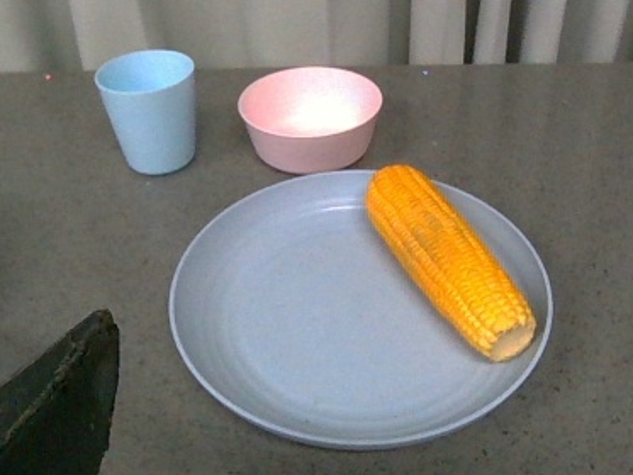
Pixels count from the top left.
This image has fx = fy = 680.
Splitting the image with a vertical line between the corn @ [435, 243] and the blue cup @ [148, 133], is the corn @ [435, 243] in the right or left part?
right
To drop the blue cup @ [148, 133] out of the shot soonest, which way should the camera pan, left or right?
right
